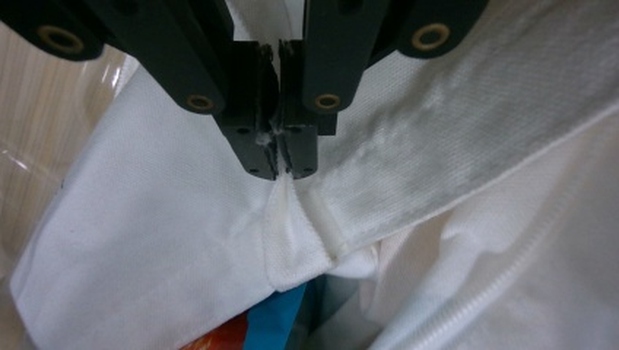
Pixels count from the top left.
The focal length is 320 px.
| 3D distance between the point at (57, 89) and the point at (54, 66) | 1.1 centimetres |
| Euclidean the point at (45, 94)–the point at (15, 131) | 3.8 centimetres |
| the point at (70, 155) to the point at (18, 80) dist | 4.2 centimetres |
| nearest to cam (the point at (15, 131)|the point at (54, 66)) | the point at (54, 66) |
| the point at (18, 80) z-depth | 15.8 centimetres |
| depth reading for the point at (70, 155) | 17.1 centimetres |
